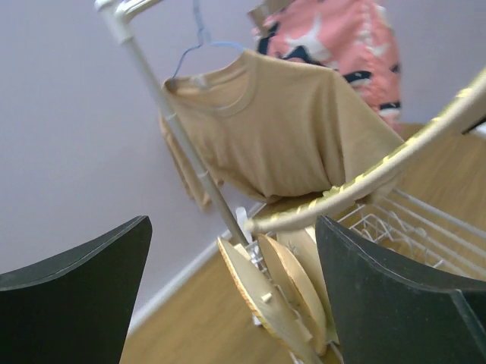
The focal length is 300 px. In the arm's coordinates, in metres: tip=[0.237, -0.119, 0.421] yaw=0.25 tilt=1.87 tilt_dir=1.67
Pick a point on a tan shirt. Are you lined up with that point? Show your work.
Tan shirt: pixel (277, 128)
Going straight down, the gripper lands: below the picture
Offset right in the picture ≈ 0.012 m
Offset up in the picture ≈ 0.416 m
Picture right, in the arm's axes = (cos(yaw), sin(yaw)) = (cos(0.25), sin(0.25)) = (0.969, 0.247)
Picture up, in the arm's axes = (-sin(yaw), cos(yaw)) = (-0.247, 0.969)
Move = offset right × picture right + offset up × picture up = 0.012 × (0.969, 0.247) + 0.416 × (-0.247, 0.969) = (-0.091, 0.406) m
Target = tip + move = (0.237, -0.119) + (-0.091, 0.406) = (0.146, 0.287) m
Length of the move = √((-0.091)² + 0.406²) = 0.416 m
Lined up (within 0.02 m)? 0.416 ≥ 0.02, so no
